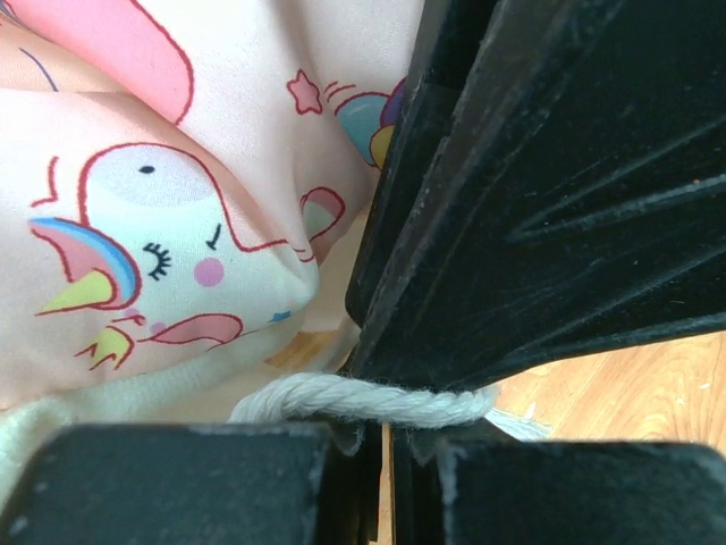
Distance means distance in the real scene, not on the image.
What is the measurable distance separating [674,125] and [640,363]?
0.577 feet

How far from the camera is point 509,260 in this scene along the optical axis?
62 millimetres

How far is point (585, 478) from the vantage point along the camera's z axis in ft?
0.103

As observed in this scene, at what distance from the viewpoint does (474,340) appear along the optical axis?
0.237 ft

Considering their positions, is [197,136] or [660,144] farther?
[197,136]

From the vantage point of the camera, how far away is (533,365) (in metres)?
0.076

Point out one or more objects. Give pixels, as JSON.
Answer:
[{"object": "white cord", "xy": [363, 400]}]

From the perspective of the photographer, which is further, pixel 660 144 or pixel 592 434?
pixel 592 434

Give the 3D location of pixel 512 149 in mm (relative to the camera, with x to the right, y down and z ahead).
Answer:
(16, -13, 51)

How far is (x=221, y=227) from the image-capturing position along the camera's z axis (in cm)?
7.8

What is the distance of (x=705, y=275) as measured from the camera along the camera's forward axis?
67mm

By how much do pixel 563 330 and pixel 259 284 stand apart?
5.0 centimetres

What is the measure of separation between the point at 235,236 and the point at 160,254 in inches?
0.45

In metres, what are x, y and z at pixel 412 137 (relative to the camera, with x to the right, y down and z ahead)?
(0.008, -0.021, 0.077)

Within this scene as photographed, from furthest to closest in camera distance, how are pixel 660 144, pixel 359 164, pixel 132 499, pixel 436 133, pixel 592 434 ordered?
pixel 592 434, pixel 359 164, pixel 436 133, pixel 660 144, pixel 132 499

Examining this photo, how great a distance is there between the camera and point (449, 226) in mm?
58

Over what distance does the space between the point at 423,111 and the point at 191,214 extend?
39mm

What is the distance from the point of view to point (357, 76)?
88 mm
